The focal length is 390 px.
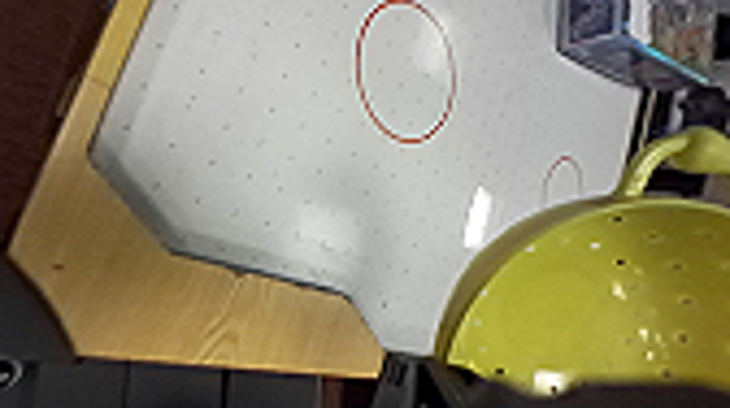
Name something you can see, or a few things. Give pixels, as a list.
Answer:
- red ring [406, 71]

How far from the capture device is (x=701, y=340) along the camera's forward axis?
0.585 ft

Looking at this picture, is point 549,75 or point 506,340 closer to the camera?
point 506,340

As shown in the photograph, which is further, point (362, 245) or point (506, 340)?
point (362, 245)

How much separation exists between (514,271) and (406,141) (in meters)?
0.199

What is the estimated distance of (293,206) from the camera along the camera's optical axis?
285 mm

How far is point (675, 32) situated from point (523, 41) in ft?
0.976

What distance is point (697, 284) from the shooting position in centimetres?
17.6

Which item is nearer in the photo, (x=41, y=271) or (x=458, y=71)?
(x=41, y=271)

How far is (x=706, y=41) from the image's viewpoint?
24.17 inches

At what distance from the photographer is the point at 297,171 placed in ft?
0.937

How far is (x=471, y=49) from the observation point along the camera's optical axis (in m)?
0.396

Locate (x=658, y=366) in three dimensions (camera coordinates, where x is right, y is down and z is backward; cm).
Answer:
(13.9, 7.7, -18.6)

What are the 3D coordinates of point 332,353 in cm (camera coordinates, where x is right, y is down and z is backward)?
(-2.5, 11.5, -30.3)

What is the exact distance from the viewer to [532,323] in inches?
7.23

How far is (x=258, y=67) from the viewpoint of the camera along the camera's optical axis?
26.1 cm

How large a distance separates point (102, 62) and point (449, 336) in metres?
0.204

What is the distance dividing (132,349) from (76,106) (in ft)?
0.425
